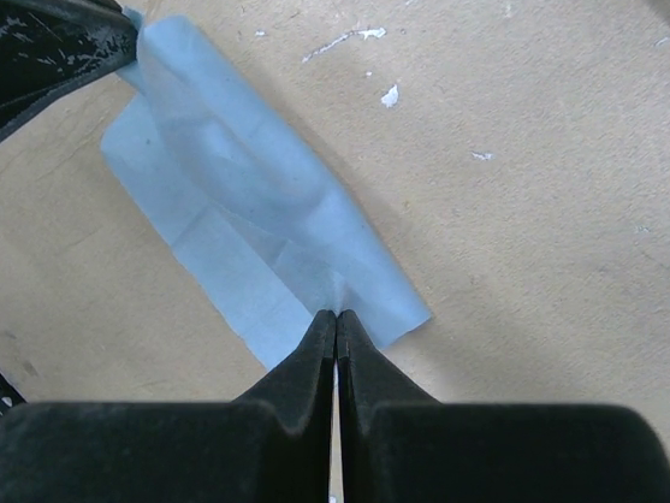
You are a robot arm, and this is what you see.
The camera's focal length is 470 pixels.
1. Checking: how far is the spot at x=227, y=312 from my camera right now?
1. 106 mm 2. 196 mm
2
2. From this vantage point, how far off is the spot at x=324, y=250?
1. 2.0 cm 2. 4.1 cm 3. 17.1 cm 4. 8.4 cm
3
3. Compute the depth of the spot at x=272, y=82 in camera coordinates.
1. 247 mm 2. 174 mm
2
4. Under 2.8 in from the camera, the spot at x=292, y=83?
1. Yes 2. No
2
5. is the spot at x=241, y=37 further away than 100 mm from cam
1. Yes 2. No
1
